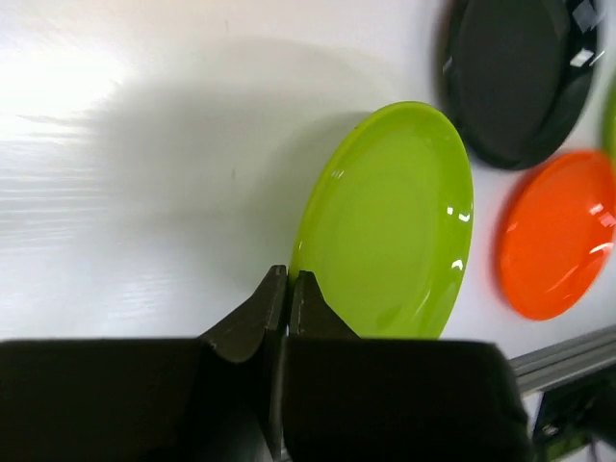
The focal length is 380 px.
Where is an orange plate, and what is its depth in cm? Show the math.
Pixel: (554, 240)
Opposite edges: (518, 312), (598, 152)
Apparent size = √((598 - 518)² + (312 - 152)²) = 179 px
True size ≈ 15.2 cm
Depth = focal length · true size / apparent size = 380 · 15.2 / 179 = 32.3 cm
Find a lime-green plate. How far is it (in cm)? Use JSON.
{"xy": [383, 241], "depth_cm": 20.0}
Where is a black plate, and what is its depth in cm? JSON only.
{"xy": [523, 57], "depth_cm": 26.7}
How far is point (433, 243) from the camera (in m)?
0.23
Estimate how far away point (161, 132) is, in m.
0.18
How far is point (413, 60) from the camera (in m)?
0.23
